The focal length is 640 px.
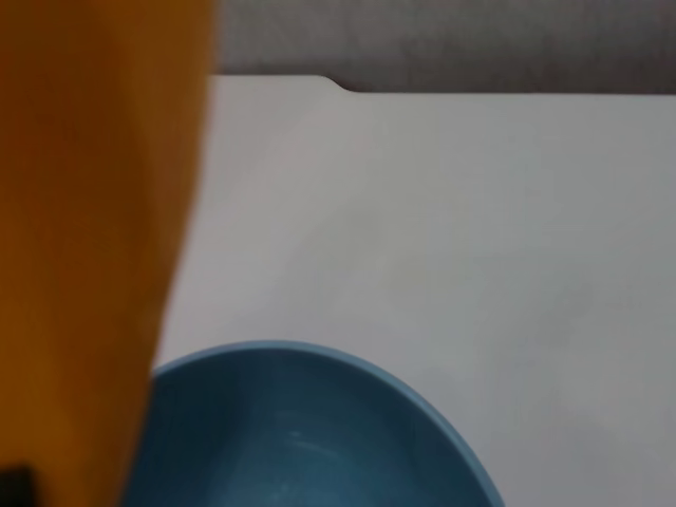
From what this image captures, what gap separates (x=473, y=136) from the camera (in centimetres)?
44.4

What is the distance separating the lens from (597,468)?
26.3 cm

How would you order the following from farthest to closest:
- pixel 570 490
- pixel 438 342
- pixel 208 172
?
pixel 208 172, pixel 438 342, pixel 570 490

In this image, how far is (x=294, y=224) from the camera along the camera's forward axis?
0.439 metres

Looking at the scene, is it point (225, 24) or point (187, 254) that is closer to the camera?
point (187, 254)

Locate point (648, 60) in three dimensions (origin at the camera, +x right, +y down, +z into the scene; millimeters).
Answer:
(203, -130, 433)

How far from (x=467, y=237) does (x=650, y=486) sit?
16.8 centimetres

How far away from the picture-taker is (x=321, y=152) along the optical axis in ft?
1.611

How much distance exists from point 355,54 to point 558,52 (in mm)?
169

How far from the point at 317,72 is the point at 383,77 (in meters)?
0.069

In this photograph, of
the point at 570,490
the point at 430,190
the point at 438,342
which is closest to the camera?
the point at 570,490

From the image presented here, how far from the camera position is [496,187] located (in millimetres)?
401

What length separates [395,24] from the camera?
1.654 ft

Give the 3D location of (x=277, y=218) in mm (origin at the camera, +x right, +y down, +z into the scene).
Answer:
(-48, -26, 450)

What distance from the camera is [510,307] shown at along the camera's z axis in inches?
13.09

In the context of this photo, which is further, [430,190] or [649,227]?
[430,190]

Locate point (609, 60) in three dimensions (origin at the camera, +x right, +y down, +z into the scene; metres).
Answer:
(0.182, -0.134, 0.445)

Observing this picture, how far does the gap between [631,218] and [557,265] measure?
0.050m

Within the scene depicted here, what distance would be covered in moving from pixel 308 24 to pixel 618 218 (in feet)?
1.036

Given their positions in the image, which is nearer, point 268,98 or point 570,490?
point 570,490

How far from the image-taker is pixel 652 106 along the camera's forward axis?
1.336ft

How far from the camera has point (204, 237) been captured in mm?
461

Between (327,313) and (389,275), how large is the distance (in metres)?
0.043
